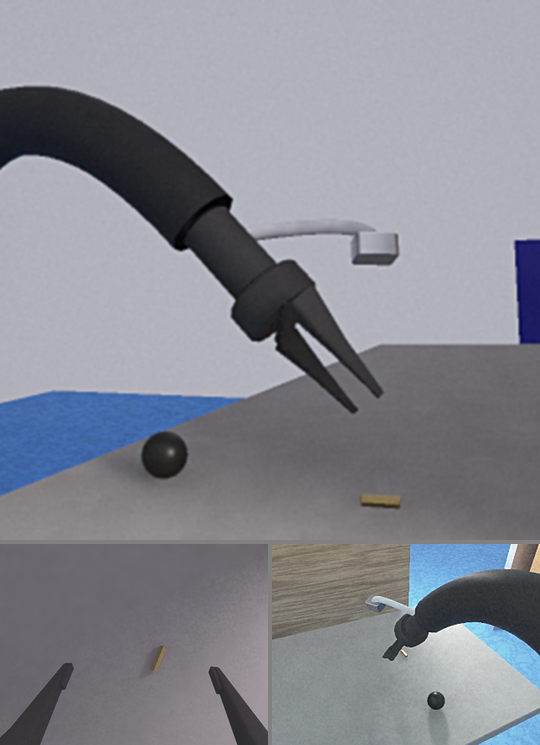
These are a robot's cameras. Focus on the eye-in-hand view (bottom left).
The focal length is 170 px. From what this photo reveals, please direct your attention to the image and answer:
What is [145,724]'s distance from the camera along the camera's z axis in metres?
0.20

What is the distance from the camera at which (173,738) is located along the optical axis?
0.22m

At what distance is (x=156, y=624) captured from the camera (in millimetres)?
203

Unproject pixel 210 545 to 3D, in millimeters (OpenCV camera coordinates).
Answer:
(96, -125, 217)

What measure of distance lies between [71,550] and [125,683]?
0.487 feet

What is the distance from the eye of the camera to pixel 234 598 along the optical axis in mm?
231

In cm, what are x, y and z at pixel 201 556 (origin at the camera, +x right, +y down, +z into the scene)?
(8.4, -10.9, 21.5)

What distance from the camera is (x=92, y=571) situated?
0.596 ft

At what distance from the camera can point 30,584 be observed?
0.550ft

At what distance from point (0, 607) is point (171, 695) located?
201 millimetres

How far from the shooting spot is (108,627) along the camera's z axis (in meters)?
0.19

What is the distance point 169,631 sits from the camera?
0.21m

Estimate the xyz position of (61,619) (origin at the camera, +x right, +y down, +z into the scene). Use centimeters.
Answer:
(-7.3, -2.6, 17.6)

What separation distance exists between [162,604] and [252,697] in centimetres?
19.1

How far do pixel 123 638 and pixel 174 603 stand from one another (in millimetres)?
75

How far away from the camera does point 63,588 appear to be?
175 mm

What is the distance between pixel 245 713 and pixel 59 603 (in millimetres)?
176
